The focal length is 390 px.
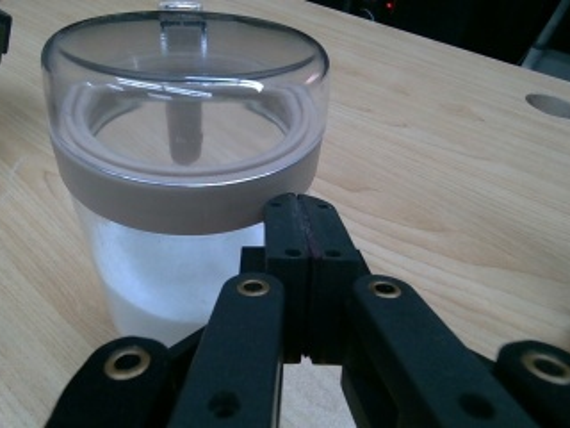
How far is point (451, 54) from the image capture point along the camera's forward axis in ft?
1.50

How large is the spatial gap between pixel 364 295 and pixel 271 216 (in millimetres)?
31

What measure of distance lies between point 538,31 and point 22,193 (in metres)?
1.67

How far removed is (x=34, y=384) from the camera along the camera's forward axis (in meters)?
0.14

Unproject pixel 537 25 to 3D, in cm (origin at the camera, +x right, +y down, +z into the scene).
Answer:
(86.9, -65.0, 138.1)

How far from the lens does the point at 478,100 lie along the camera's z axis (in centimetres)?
36.7

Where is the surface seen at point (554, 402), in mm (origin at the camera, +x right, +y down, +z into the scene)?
(35, 24, 52)

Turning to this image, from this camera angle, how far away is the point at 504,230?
23.4cm

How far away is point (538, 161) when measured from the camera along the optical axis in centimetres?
29.8

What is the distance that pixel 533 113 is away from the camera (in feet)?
1.19

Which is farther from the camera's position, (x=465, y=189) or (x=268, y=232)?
(x=465, y=189)

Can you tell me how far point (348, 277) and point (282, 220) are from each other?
0.072 feet

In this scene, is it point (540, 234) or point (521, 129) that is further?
point (521, 129)

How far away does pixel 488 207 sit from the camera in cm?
24.9

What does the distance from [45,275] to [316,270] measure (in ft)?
0.48

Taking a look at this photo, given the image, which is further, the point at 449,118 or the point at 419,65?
the point at 419,65

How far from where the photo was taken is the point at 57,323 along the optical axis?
0.501 ft
